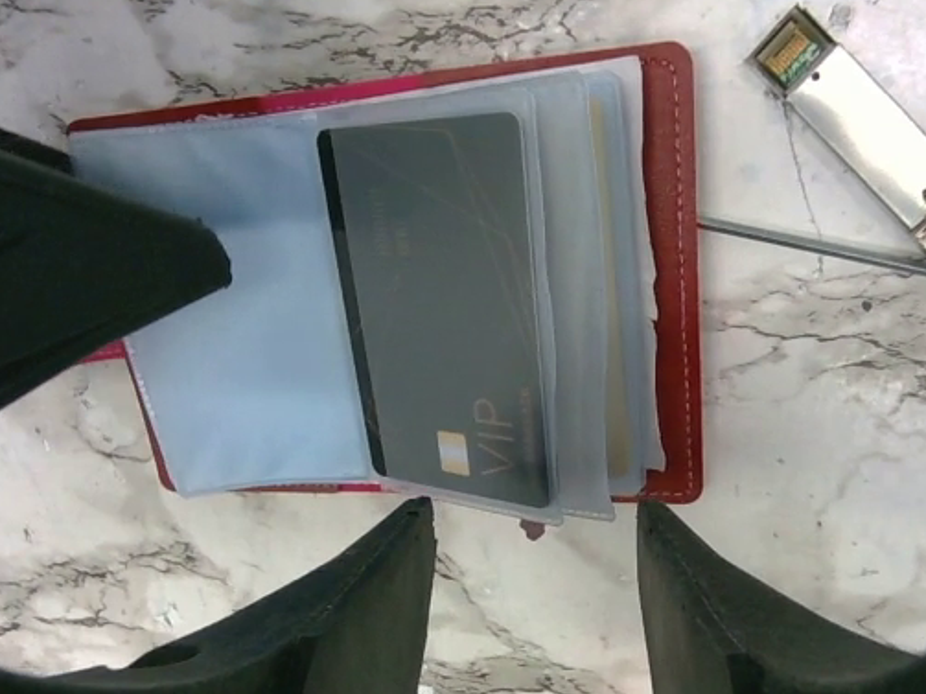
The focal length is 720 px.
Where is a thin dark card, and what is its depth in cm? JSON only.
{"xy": [428, 196], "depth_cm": 14.5}
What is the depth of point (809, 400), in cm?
16.9
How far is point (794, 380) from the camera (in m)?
0.168
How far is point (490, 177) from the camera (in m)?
0.137
